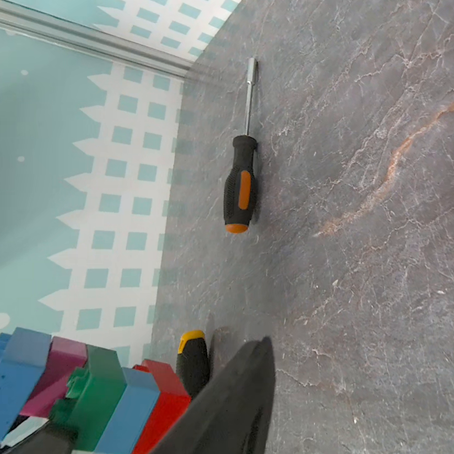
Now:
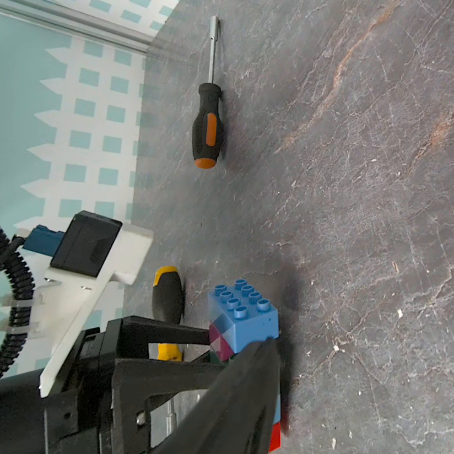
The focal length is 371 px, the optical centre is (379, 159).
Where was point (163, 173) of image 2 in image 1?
[195, 215]
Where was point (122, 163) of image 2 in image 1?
[156, 193]
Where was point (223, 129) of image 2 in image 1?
[257, 188]
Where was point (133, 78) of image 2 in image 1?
[170, 103]
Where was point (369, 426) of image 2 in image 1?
out of view
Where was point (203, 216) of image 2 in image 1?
[232, 281]
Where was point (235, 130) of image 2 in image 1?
[270, 193]
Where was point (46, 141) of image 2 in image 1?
[83, 170]
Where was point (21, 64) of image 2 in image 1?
[63, 92]
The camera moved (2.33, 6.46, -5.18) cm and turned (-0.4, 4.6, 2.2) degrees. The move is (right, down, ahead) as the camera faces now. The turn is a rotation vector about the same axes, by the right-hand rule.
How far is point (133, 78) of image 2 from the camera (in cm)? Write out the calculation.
In image 1: (170, 103)
Lens distortion: small, but non-square pixels can throw off triangulation
Depth by eye ≈ 78.2 cm
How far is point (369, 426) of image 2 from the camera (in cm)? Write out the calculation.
In image 1: out of view, so can't triangulate
Depth by eye ≈ 22.5 cm
